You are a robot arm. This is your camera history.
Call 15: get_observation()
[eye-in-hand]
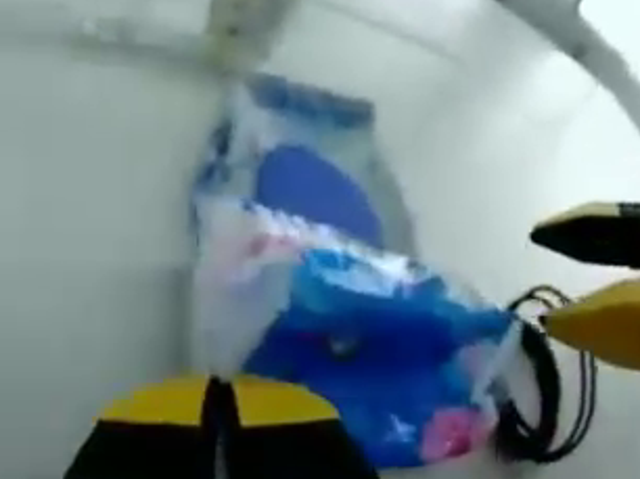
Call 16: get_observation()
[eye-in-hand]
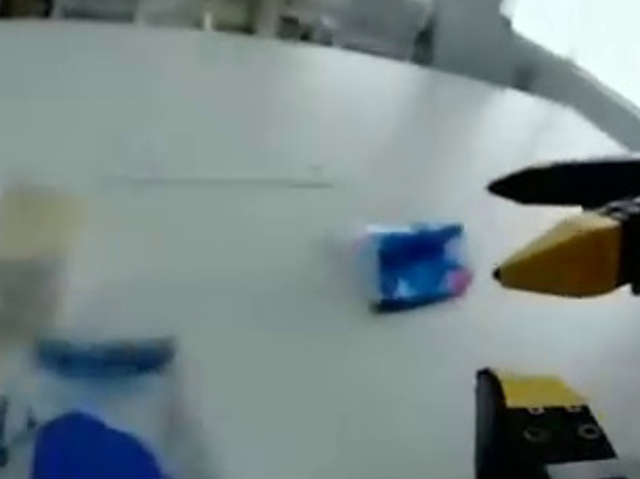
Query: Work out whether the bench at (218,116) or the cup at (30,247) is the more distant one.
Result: The bench, it's more distant.
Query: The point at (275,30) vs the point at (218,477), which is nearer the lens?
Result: The point at (218,477) is closest.
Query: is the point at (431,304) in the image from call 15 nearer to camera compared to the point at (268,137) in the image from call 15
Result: yes
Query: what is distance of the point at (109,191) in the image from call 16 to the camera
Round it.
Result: 38 centimeters.
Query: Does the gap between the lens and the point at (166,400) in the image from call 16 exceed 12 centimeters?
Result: yes
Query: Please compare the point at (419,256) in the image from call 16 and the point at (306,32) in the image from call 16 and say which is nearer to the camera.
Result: Pretty sure it's the point at (419,256) in the image from call 16.
